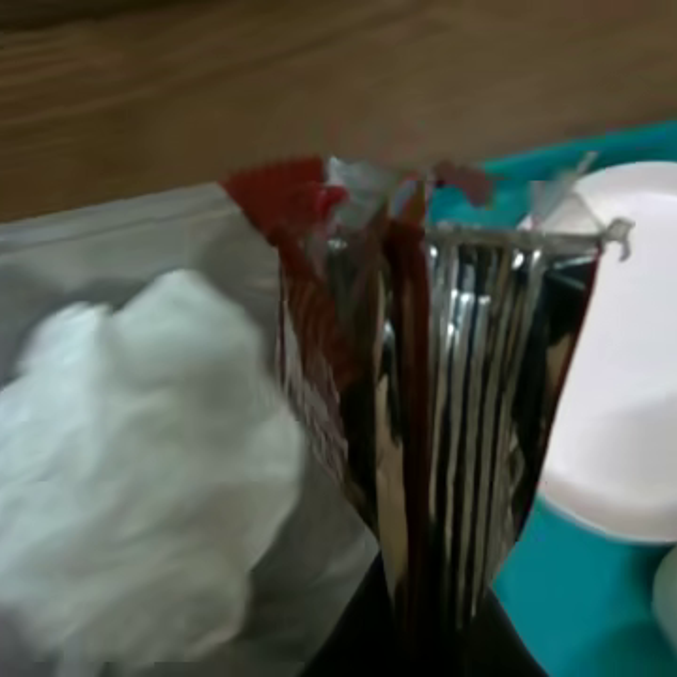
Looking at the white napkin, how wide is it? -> 0.162 metres
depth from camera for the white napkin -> 0.268 metres
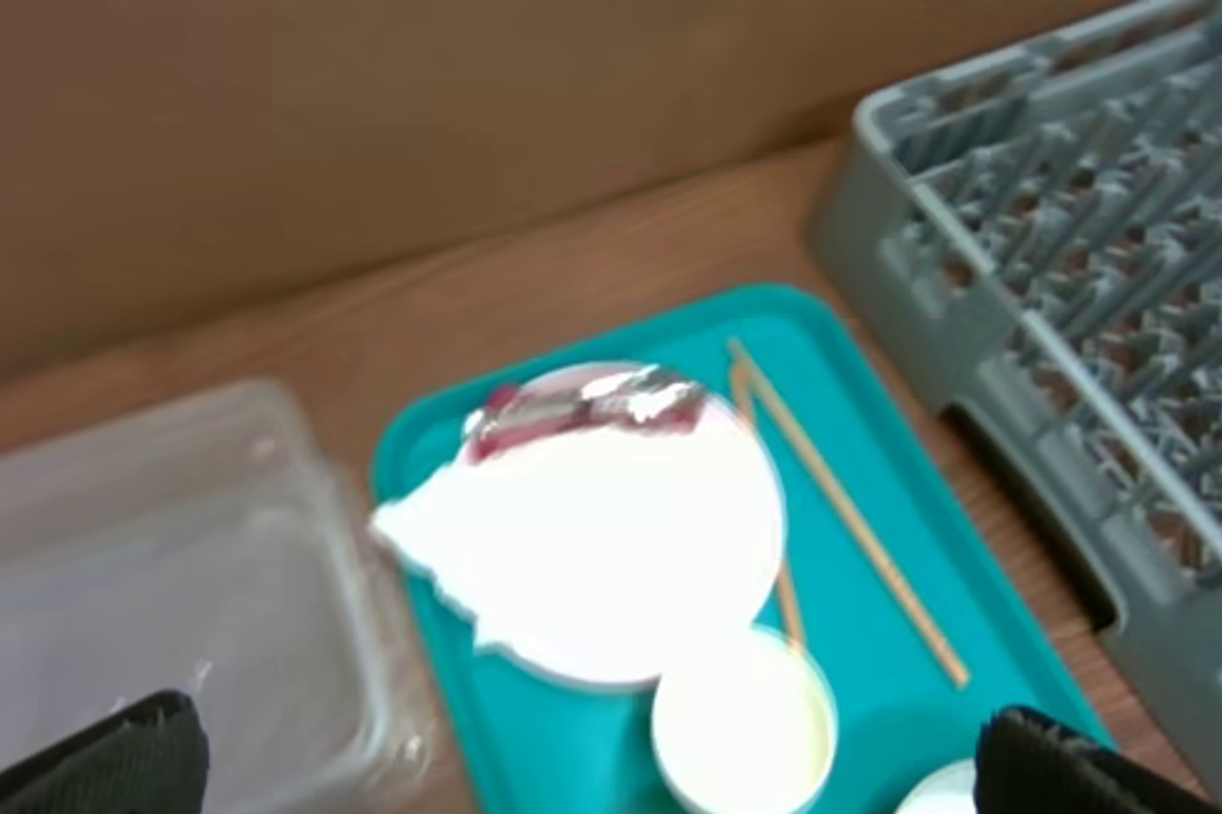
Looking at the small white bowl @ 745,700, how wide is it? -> 0.076 metres
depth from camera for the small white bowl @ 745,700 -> 0.348 metres
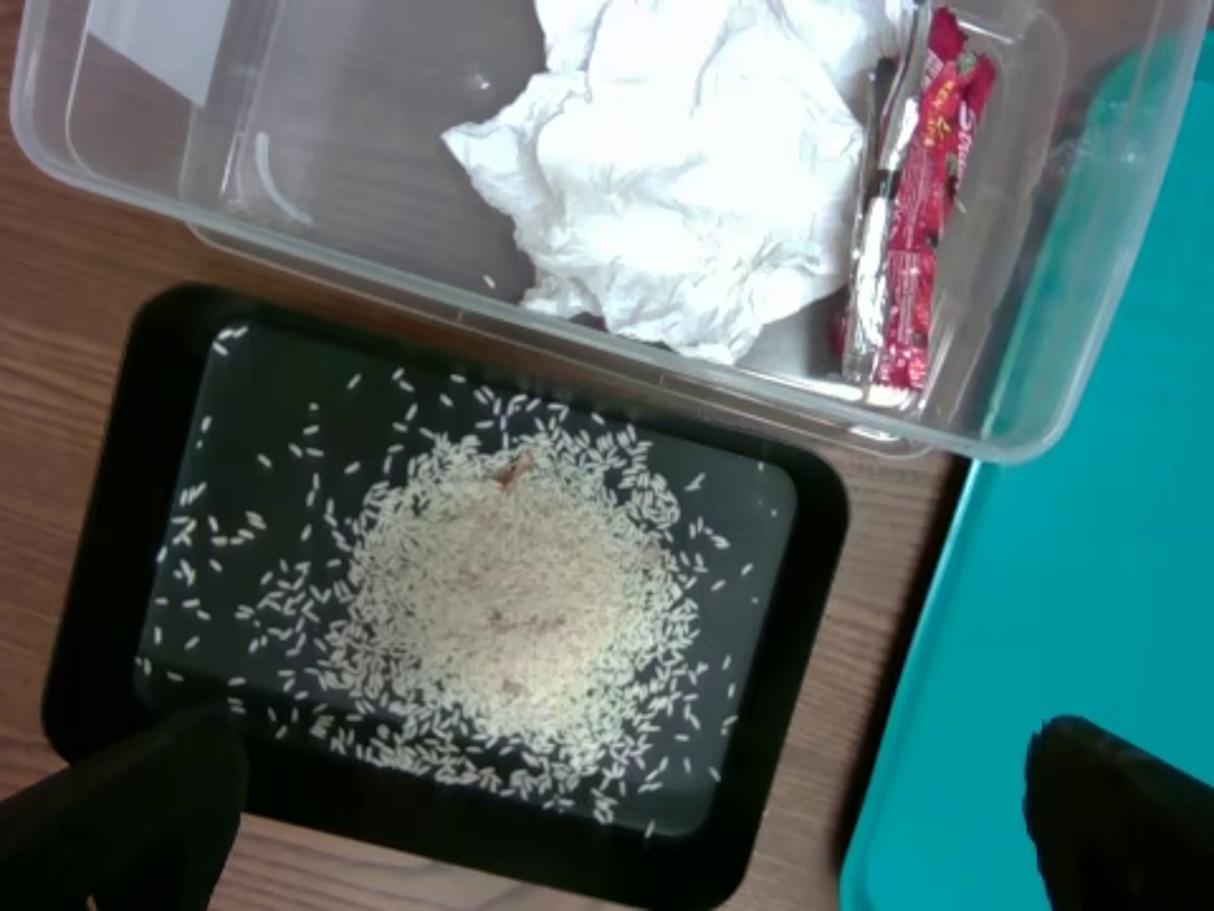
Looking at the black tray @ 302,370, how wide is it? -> 0.196 metres
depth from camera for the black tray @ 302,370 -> 0.331 metres
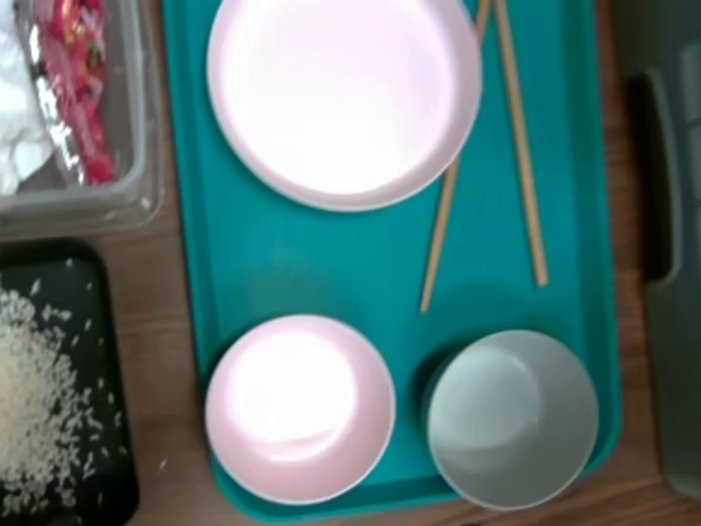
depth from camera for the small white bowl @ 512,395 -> 0.442 metres
